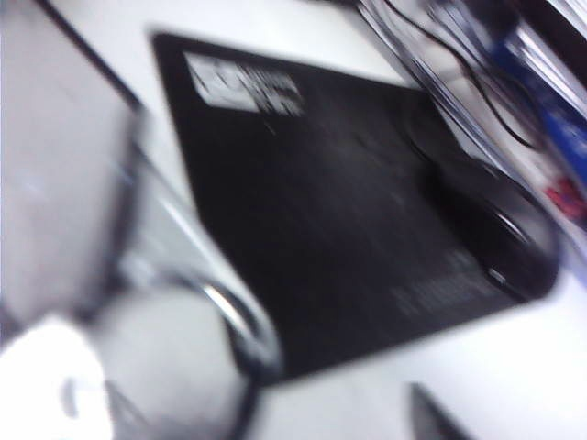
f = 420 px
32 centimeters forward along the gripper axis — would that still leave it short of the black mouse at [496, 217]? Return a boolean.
false

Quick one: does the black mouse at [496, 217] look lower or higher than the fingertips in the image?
The black mouse at [496, 217] is higher in the image.

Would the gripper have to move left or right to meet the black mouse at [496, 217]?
Going by the photo, right.

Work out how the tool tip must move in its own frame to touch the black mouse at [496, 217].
The gripper should go 13.1 centimeters to the right, 4.7 centimeters down and 16.8 centimeters forward.

